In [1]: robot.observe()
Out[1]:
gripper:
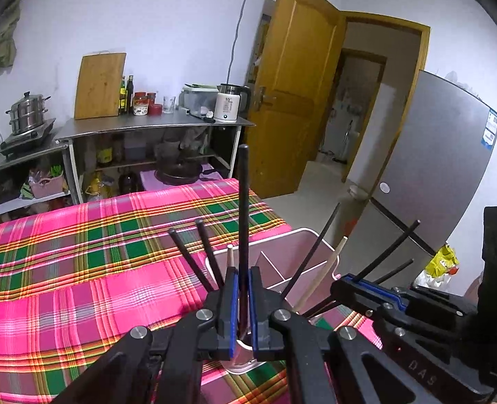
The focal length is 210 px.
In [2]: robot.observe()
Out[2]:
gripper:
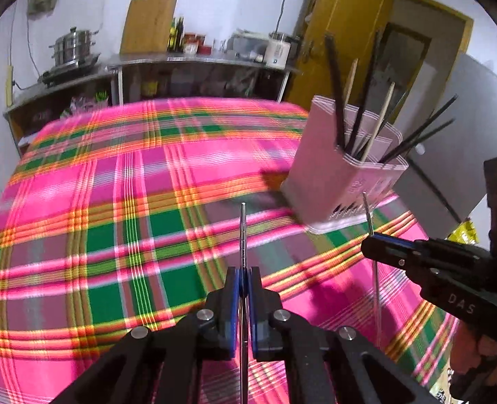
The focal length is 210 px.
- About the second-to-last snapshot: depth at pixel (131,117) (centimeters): 107.3
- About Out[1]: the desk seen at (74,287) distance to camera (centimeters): 23.5
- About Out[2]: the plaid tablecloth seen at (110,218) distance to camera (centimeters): 20.7
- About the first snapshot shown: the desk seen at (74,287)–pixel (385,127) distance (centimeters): 310.0
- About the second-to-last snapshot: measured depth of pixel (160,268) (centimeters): 32.0
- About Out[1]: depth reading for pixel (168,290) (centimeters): 29.0
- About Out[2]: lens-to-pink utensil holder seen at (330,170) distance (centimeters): 21.7
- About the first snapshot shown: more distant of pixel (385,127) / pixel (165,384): pixel (385,127)
